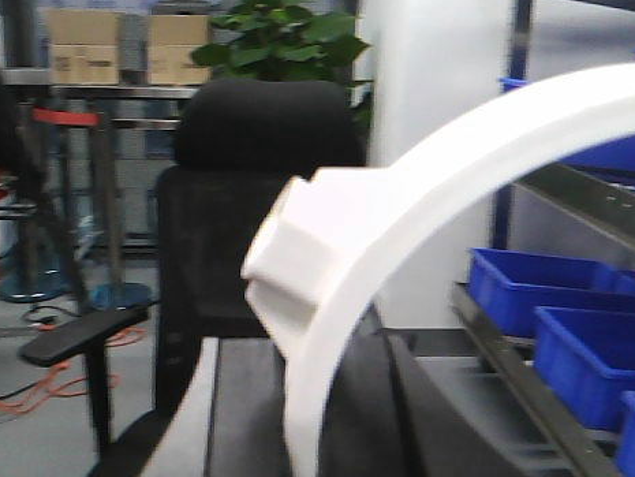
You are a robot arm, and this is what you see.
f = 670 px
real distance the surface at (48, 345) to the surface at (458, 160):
1.289 meters
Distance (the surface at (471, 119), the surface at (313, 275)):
0.031 meters
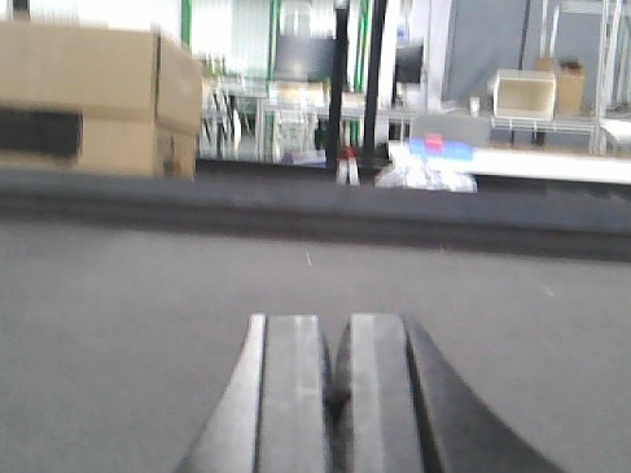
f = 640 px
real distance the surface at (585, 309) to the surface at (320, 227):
0.407 meters
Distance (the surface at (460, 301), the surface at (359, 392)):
0.669 meters
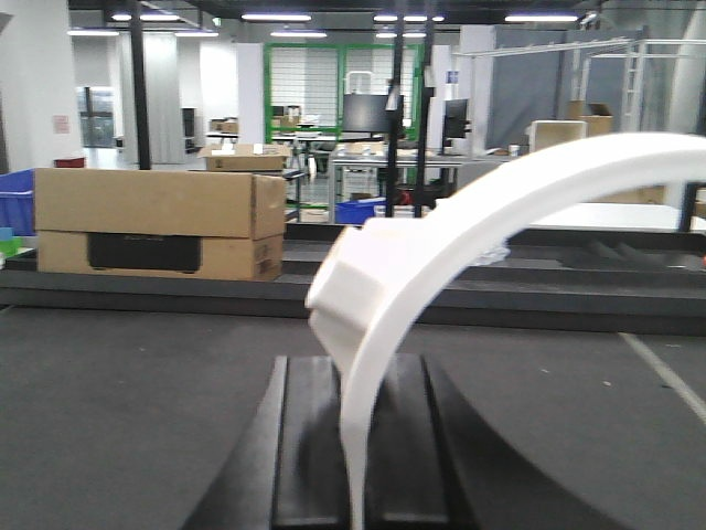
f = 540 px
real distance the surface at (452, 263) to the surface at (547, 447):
0.728 meters
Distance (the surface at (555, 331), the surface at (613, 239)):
0.713 meters
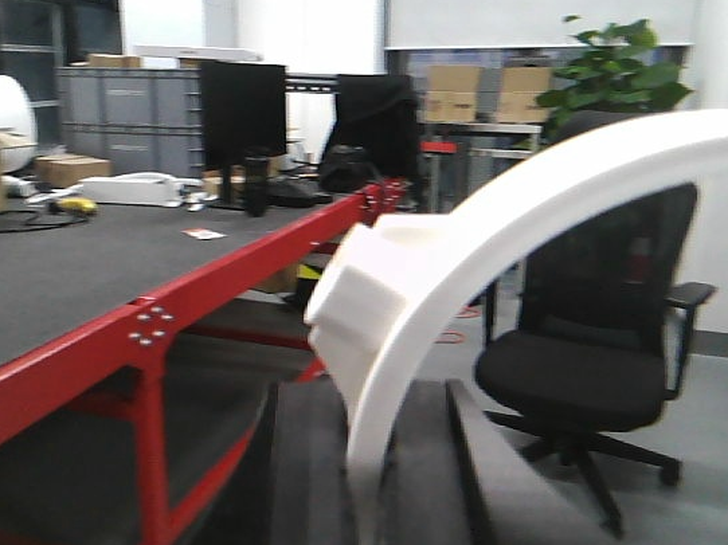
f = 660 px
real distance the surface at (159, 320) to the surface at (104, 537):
1.581 meters
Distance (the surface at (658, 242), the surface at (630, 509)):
1.012 meters
